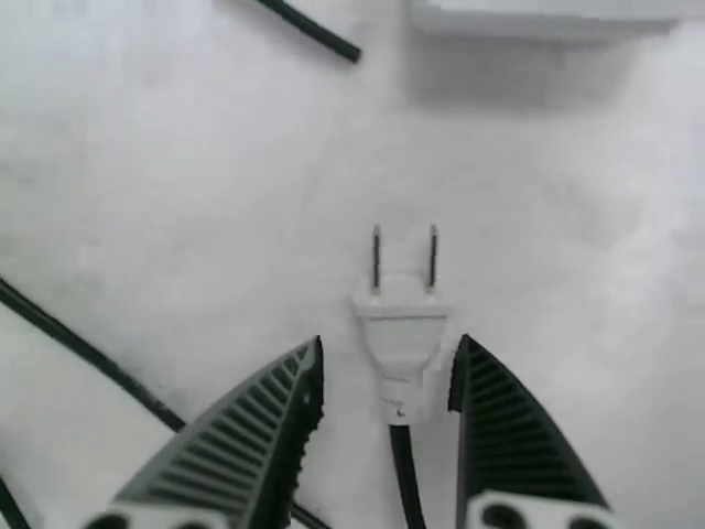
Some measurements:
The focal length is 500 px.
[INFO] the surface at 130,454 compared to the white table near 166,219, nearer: white table near 166,219
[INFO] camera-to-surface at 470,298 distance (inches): 5.3
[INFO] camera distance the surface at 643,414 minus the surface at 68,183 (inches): 0.8
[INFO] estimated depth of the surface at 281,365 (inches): 4.5
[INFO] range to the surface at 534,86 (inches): 4.5
